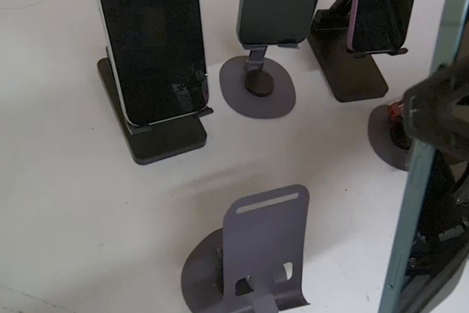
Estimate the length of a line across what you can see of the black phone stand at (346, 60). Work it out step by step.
Real span ≈ 11.1 cm
Edges: (329, 8), (360, 100)
Span in pixels = √((360 - 329)² + (100 - 8)²) = 97 px
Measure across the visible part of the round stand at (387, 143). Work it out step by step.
Real span ≈ 7.0 cm
Edges: (372, 111), (400, 169)
Span in pixels = √((400 - 372)² + (169 - 111)²) = 64 px
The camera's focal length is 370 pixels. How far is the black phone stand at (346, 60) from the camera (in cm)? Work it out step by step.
Distance from the camera = focal length × real span / span in pixels = 370 × 11.1 / 97 = 42.3 cm
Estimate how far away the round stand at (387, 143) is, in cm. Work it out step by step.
Distance from the camera = focal length × real span / span in pixels = 370 × 7.0 / 64 = 40.5 cm
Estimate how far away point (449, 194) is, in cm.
14.9
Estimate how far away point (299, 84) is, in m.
0.408
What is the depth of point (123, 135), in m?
0.329
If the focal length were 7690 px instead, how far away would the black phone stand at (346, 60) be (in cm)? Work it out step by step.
Distance from the camera = focal length × real span / span in pixels = 7690 × 11.1 / 97 = 880.0 cm
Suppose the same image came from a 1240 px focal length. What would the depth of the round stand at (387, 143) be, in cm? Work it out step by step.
Distance from the camera = focal length × real span / span in pixels = 1240 × 7.0 / 64 = 135.6 cm
